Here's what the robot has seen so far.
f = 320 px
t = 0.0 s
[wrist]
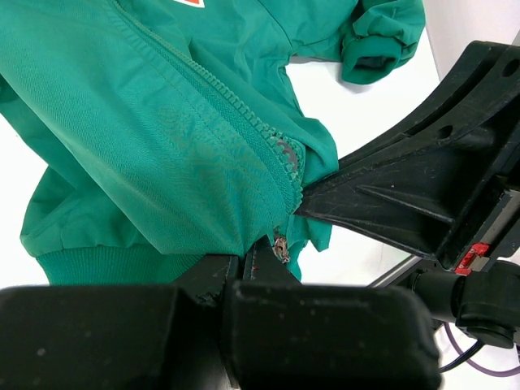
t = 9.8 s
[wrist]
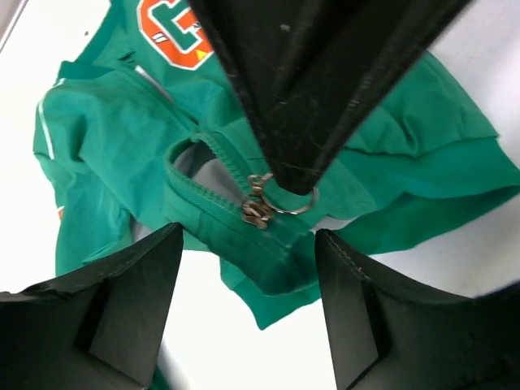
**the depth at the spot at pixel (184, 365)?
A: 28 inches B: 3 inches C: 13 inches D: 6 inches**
C

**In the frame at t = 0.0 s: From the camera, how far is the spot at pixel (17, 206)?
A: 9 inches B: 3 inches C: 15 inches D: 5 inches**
A

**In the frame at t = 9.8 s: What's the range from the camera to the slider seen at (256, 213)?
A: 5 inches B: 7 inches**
A

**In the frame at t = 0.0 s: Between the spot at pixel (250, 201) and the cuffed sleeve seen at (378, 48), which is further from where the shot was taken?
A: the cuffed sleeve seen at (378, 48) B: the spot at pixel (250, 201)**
A

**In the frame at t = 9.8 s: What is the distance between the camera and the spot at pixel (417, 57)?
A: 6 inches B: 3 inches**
B

